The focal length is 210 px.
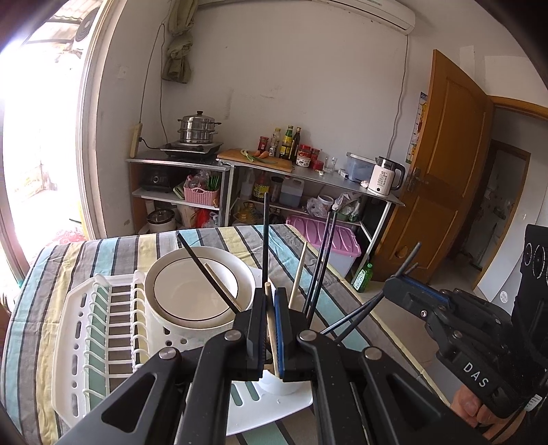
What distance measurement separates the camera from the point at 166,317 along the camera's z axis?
0.214 meters

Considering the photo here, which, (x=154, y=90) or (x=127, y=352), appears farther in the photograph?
(x=154, y=90)

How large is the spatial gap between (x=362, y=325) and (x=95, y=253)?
586mm

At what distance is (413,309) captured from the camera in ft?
0.380

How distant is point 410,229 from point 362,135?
808 mm

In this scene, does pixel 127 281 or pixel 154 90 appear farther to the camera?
pixel 154 90

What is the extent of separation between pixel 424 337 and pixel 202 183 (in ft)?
6.346

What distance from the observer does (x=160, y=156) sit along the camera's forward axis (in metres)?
1.158

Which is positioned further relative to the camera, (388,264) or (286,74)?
(388,264)

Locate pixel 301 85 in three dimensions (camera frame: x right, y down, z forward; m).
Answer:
(0.224, -1.137, 1.240)

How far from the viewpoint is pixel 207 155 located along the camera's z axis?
3.914 ft

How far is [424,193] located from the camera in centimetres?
119.7

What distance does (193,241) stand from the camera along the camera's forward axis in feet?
1.537

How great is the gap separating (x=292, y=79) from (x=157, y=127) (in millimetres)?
1082

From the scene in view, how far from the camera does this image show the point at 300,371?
0.065 metres

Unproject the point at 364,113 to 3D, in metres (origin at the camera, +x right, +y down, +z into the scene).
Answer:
(0.712, -0.969, 1.285)

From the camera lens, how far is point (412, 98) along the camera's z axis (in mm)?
1139

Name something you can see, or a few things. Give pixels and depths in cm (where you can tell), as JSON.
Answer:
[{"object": "pale wooden chopstick", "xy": [271, 318]}, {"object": "white bowl", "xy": [192, 291], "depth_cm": 28.0}, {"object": "white utensil cup", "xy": [277, 385], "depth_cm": 19.8}, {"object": "white drying rack", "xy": [103, 329], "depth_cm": 22.3}]
